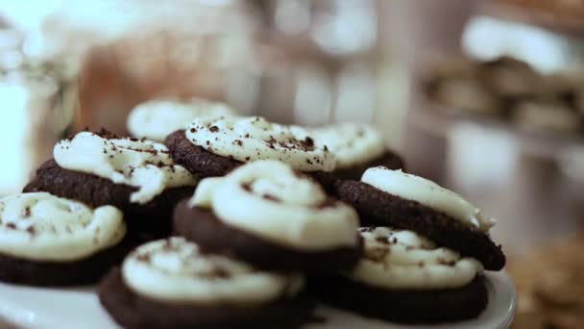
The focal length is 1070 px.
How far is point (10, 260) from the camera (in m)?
0.417
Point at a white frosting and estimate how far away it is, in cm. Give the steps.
Pixel: (201, 276)
Edges: (122, 265), (299, 290)
Size in pixels = sqrt((299 - 122)^2 + (290 - 265)^2) = 179 px
Real size: about 6.4 cm
Distance = focal length * real size / size in pixels = 1070 * 6.4 / 179 = 38.3 cm
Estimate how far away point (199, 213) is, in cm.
40.2
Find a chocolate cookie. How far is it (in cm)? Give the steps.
Pixel: (256, 246)
Edges: (174, 223), (351, 267)
Size in pixels = sqrt((351 - 174)^2 + (267 - 223)^2) = 182 px
Real size: about 6.6 cm
Distance = focal length * real size / size in pixels = 1070 * 6.6 / 182 = 38.8 cm
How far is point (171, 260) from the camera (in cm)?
38.9
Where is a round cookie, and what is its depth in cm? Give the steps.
Pixel: (270, 220)
Edges: (180, 203), (358, 240)
Size in pixels = sqrt((358 - 180)^2 + (240 - 203)^2) = 182 px
Real size: about 6.6 cm
Distance = focal length * real size / size in pixels = 1070 * 6.6 / 182 = 38.8 cm
